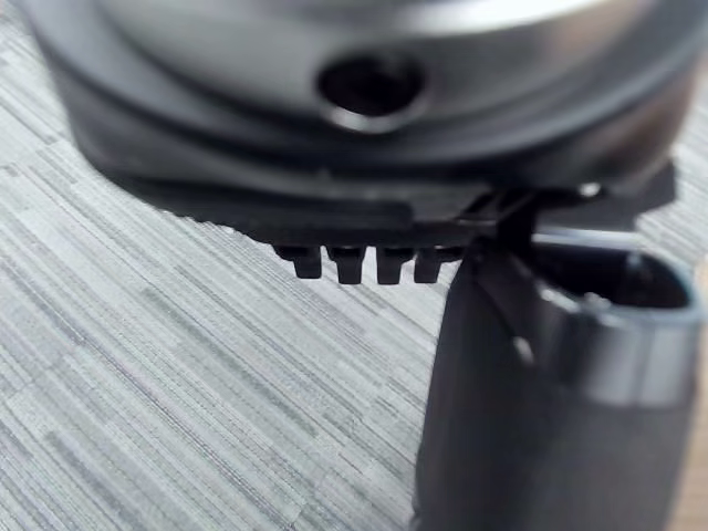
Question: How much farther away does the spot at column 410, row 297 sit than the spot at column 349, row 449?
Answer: My estimate is 0.181 metres.

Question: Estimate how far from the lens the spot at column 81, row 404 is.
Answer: About 0.543 metres.

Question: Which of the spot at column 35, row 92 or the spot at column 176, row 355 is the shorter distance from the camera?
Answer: The closer one is the spot at column 176, row 355.

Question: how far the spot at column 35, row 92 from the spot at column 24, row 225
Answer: ~0.429 metres

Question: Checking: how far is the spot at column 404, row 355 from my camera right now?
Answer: Its depth is about 0.713 metres.

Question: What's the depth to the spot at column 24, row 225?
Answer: The camera is 0.655 metres from the spot at column 24, row 225.

